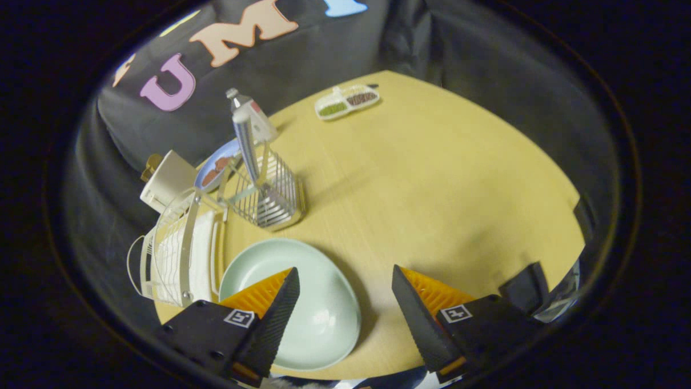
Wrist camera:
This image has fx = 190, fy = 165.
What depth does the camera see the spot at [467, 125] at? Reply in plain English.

Looks like 25.8 centimetres.

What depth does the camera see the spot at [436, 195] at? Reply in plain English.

Looks like 20.8 centimetres.

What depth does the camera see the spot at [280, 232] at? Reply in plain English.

Looks like 25.8 centimetres.

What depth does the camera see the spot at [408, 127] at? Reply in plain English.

Looks like 30.1 centimetres.

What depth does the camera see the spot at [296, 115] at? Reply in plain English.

Looks like 50.1 centimetres.

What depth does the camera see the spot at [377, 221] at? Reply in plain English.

Looks like 21.6 centimetres.

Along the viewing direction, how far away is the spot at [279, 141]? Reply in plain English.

Looks like 43.0 centimetres.

